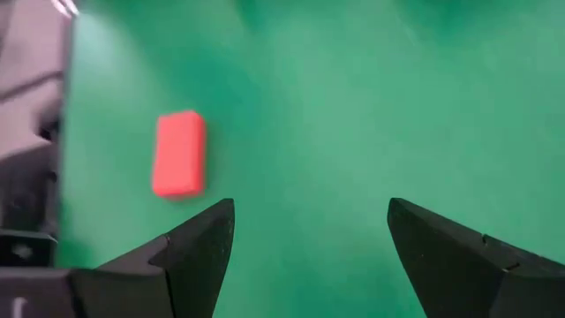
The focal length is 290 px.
Operator: width check, the salmon-red bar vs 8cm: is it wider
Return a boolean.
Robot: False
Operator: How far does the salmon-red bar extend at its longest (cm)? Tell me briefly.
Robot: 6cm.
Operator: At what distance from the camera does the salmon-red bar appear (cm)? Tell me briefly.
Robot: Maybe 20cm.
